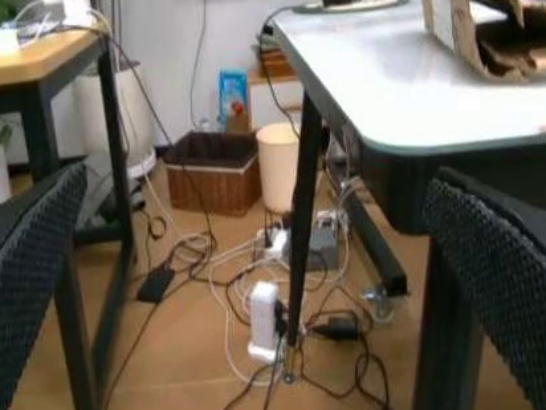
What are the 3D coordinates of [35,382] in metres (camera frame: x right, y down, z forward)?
(-0.716, 0.403, 1.230)

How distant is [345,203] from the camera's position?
5.799 feet

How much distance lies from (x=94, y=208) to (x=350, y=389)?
49.39 inches

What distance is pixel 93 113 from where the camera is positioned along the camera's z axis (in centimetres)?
215.3

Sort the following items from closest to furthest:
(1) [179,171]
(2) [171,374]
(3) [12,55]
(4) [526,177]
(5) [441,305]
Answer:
(4) [526,177]
(5) [441,305]
(3) [12,55]
(2) [171,374]
(1) [179,171]

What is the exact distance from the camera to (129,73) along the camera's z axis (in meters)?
2.13

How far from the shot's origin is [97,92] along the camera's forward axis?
2.11m

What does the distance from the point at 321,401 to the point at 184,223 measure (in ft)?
3.31

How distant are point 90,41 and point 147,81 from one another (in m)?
1.43

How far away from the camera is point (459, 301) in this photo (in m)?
0.34

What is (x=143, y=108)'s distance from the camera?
7.422 ft

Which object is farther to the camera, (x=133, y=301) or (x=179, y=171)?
(x=179, y=171)

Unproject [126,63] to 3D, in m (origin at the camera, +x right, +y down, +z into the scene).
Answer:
(-0.870, -0.631, 2.433)

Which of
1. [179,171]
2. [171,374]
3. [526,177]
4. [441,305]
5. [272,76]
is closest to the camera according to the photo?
[526,177]

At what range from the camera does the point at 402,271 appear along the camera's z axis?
1364 mm

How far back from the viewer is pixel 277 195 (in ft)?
6.59

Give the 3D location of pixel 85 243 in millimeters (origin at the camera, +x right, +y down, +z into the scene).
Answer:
(-773, 120, 1693)

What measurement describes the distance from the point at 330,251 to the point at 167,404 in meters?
0.75

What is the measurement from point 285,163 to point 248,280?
0.51 m

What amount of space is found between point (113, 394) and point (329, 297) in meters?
0.75

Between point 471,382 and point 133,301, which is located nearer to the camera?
point 471,382

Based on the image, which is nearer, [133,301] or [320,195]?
[133,301]

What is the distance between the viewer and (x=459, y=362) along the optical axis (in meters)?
0.35
